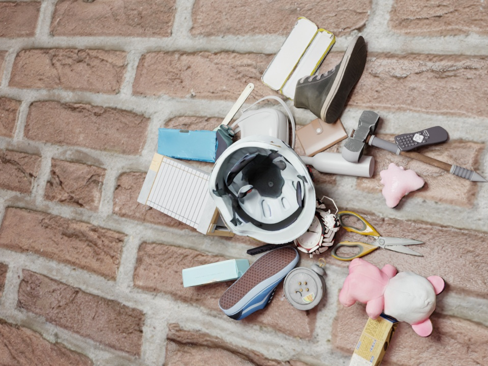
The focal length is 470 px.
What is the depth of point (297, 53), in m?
1.252
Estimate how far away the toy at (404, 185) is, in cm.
110.0
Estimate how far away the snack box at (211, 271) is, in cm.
126.3
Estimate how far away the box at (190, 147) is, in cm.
137.0
